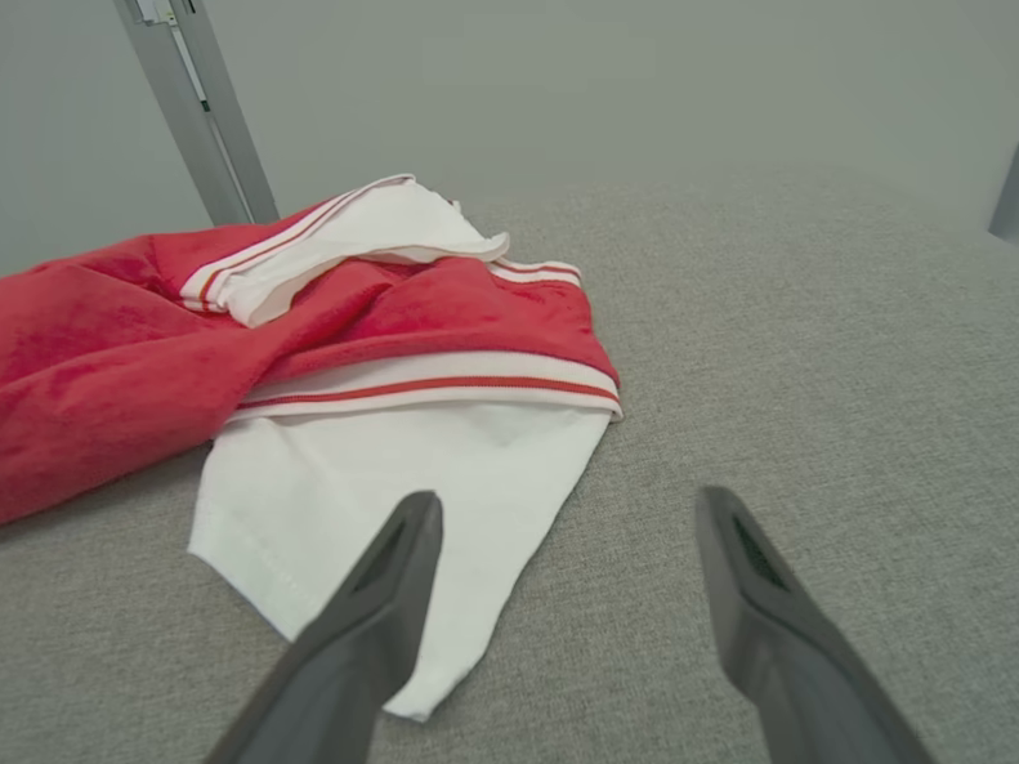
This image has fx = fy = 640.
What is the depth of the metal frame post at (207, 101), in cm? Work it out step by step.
Actual size ≈ 7.5 cm
Opposite edges: (165, 119), (232, 92)
Apparent size = √((232 - 165)² + (119 - 92)²) = 72 px
Distance = focal length · actual size / apparent size = 640 · 7.5 / 72 = 66.7 cm
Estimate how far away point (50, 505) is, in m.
0.219
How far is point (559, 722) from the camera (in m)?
0.161
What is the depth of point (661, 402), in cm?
23.8
